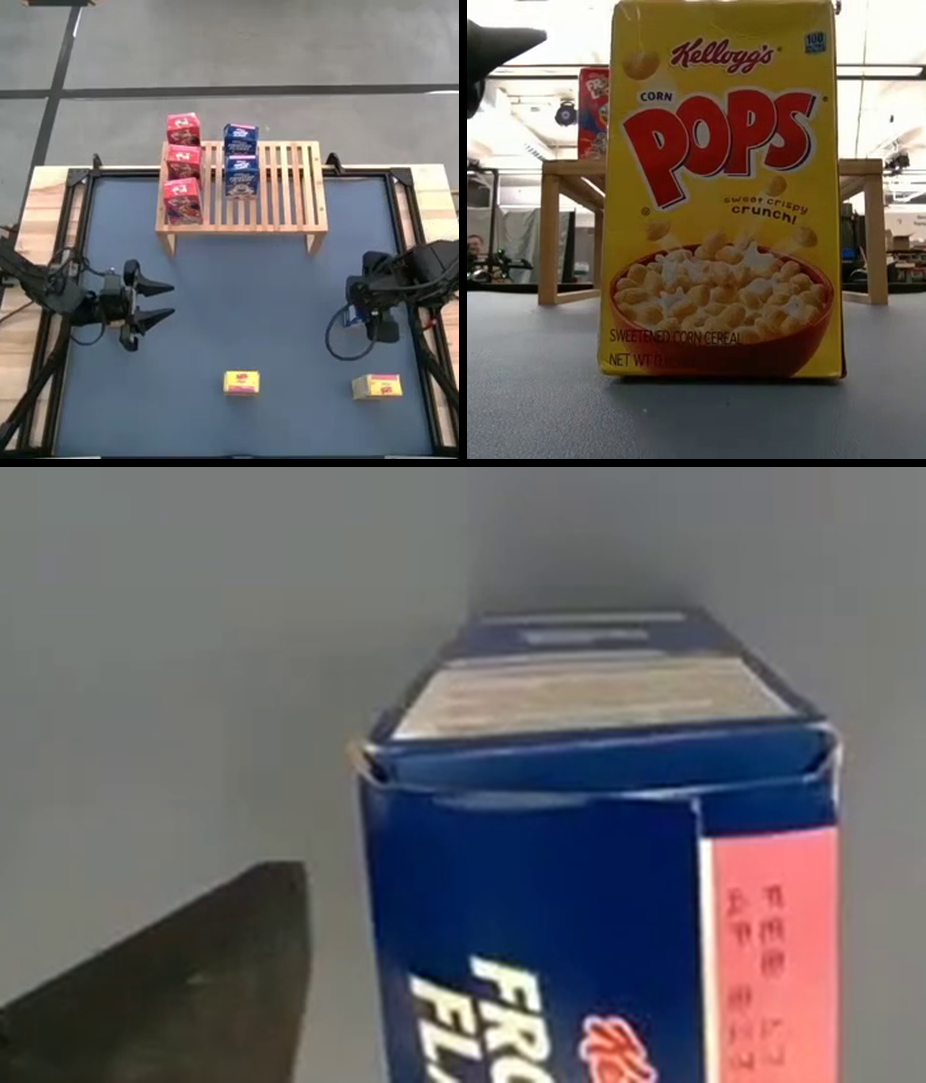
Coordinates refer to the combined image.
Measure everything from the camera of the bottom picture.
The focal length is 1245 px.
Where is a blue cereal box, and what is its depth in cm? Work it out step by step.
Pixel: (602, 1012)
Edge pixels: (381, 1010), (835, 1010)
Size in pixels = 835 - 381 = 454 px
Physical size ~ 4.1 cm
Distance = focal length * physical size / size in pixels = 1245 * 4.1 / 454 = 11.2 cm
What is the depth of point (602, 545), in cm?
23.2
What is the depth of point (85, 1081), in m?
0.067
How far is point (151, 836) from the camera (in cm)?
24.1
